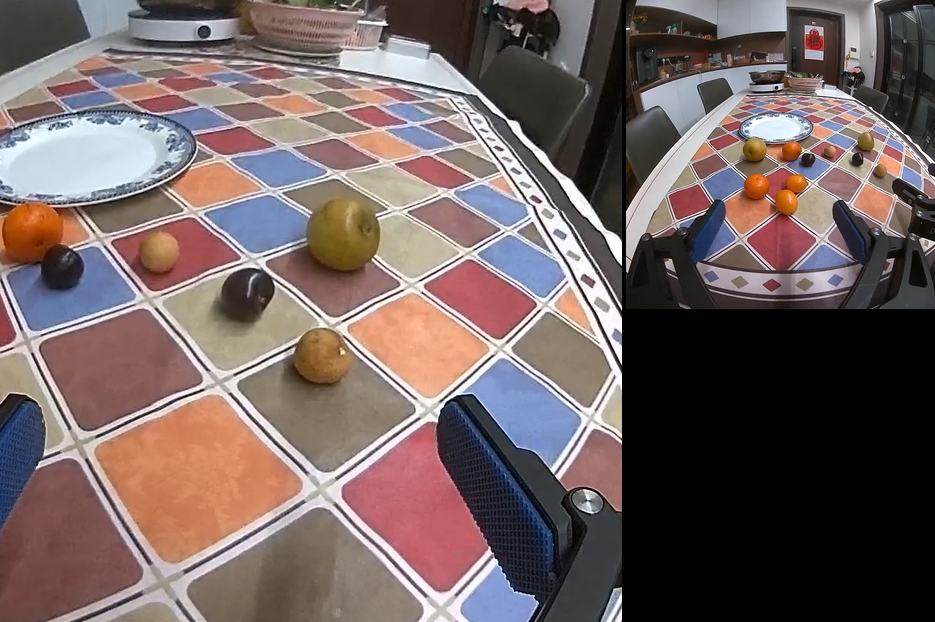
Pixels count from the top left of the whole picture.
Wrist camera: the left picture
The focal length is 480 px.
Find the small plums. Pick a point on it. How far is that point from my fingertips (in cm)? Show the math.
Where the fingertips would meet: pixel (245, 387), depth ≈ 12.9 cm
Small plums: pixel (248, 294), depth ≈ 26.0 cm
Forward = object depth - fingertip depth = 26.0 - 12.9 = 13.1 cm
Right of the fingertips ≈ 0.3 cm
Down from the fingertips ≈ -1.5 cm
Distance = √(forward² + right² + down²) = √(13.1² + 0.3² + (-1.5)²) = 13.2 cm
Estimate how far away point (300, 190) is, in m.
0.410
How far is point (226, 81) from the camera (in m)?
0.695
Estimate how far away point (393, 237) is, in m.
0.358
